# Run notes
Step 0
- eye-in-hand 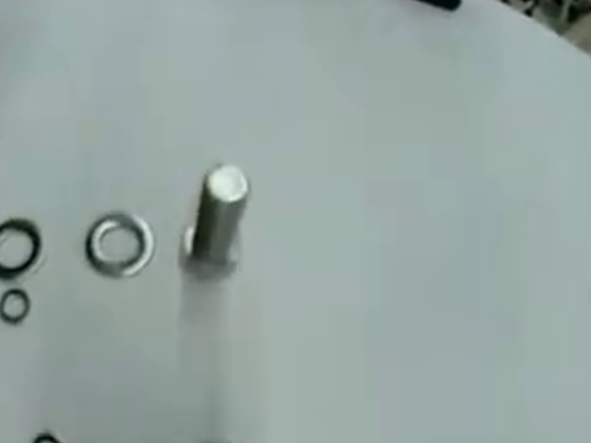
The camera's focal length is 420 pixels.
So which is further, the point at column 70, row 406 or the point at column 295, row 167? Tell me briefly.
The point at column 295, row 167.
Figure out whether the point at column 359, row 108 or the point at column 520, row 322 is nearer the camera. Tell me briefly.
The point at column 520, row 322 is closer to the camera.
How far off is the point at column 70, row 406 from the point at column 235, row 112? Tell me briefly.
Straight line: 196 millimeters.
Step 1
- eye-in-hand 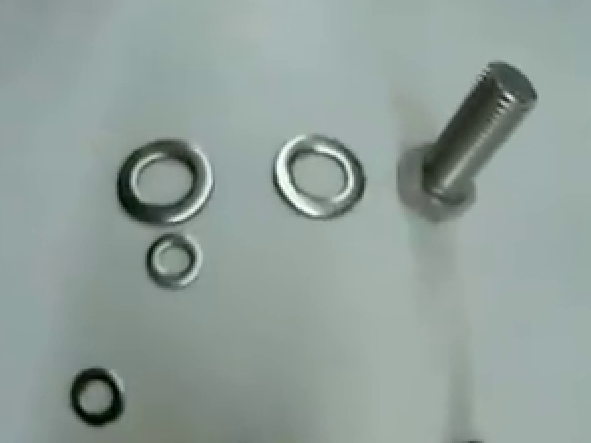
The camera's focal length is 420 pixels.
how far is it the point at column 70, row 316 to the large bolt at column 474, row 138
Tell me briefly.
It comes to 144 millimeters.
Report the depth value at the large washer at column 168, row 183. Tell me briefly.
The camera is 149 millimeters from the large washer at column 168, row 183.
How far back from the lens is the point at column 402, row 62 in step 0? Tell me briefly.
341 millimeters from the camera.
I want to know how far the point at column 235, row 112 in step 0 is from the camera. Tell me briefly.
261 millimeters.
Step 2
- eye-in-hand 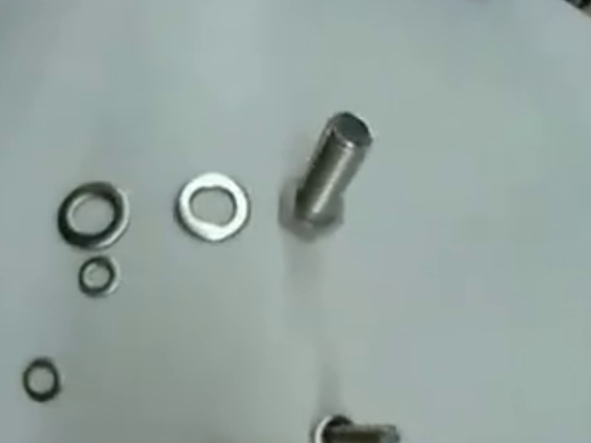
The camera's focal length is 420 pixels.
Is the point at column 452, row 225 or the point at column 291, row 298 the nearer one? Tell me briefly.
The point at column 291, row 298, I think.
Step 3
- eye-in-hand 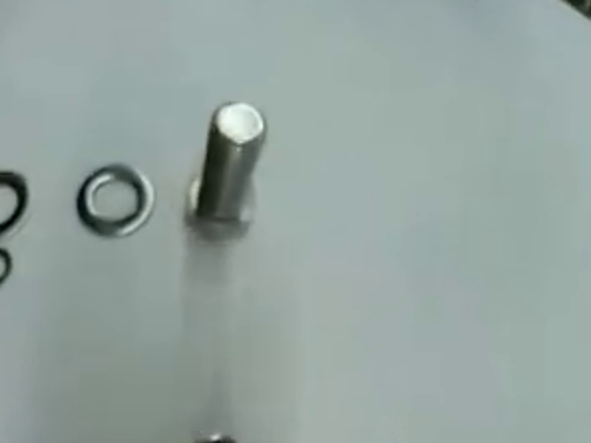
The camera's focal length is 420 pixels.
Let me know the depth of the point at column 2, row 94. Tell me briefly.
It's roughly 184 millimeters from the lens.
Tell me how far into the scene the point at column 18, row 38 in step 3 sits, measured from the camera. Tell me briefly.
203 millimeters from the camera.
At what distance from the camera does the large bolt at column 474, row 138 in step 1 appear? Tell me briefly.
Maybe 125 millimeters.
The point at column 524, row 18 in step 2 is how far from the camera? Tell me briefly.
I'd say 403 millimeters.
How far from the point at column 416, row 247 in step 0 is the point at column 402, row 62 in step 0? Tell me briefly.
About 177 millimeters.
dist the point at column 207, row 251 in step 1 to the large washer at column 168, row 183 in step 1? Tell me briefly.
Estimated: 31 millimeters.
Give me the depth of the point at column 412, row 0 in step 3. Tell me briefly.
315 millimeters or so.
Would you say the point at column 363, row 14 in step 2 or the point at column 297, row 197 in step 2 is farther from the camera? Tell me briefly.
The point at column 363, row 14 in step 2 sits farther back.
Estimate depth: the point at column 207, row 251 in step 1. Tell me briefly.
About 140 millimeters from the camera.
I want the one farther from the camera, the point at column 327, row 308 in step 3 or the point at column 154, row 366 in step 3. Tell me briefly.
The point at column 327, row 308 in step 3 is further.
